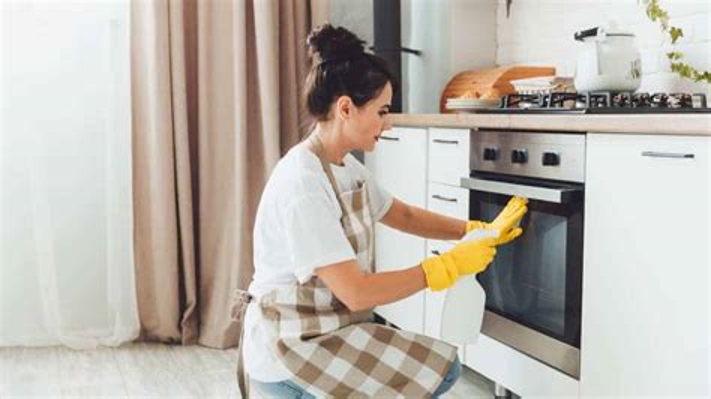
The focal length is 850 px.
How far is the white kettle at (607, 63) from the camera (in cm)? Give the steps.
Endpoints: (575, 59), (641, 59)
True span ≈ 18.2 cm
Span in the image = 641 - 575 = 66 px
Distance = focal length × true span / span in the image = 850 × 18.2 / 66 = 234.4 cm
